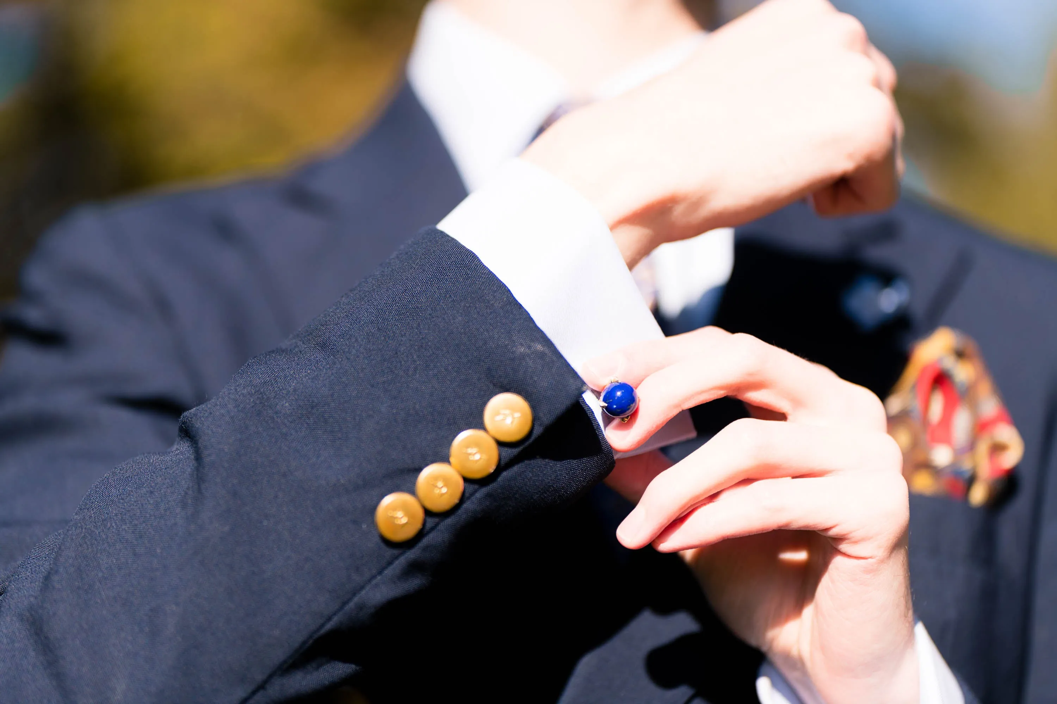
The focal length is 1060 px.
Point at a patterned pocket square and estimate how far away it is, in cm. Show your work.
Location: (952, 422)
Edges: (929, 336), (976, 504)
Size in the image = √((976 − 929)² + (504 − 336)²) = 174 px
True size ≈ 7.5 cm
Distance = focal length × true size ÷ size in the image = 1060 × 7.5 ÷ 174 = 45.7 cm
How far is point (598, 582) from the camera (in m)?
0.385
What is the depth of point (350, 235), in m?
0.489
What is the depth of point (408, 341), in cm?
31.4
